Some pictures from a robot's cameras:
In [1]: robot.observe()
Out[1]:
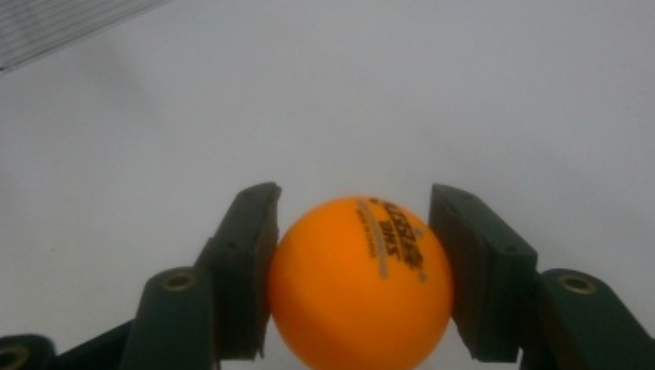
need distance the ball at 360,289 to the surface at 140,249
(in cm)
about 13.7cm

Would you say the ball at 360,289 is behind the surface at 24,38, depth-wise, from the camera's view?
no

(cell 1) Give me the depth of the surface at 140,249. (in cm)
about 16.8cm

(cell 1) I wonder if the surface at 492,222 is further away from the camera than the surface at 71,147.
no

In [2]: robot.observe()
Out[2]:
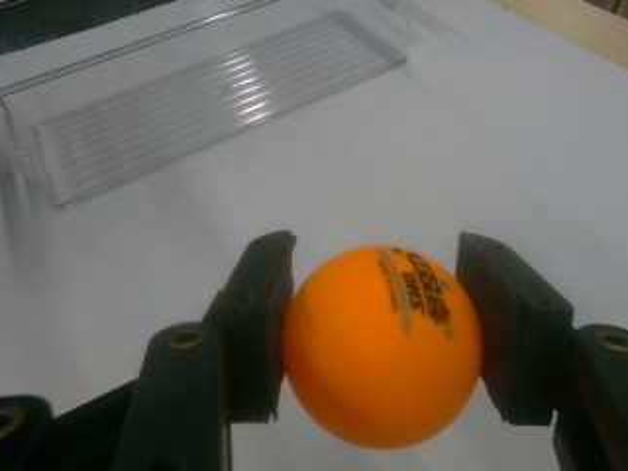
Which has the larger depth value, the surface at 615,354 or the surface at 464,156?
the surface at 464,156

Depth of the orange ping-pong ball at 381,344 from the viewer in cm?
about 6.3cm

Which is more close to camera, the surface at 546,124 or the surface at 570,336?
the surface at 570,336

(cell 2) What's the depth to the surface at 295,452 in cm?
about 16.0cm

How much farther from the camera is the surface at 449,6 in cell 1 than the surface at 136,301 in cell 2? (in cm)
4.8cm

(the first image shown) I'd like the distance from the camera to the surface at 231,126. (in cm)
about 20.4cm

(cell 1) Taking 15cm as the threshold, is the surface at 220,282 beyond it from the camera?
no

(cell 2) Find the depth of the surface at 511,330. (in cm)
about 7.1cm

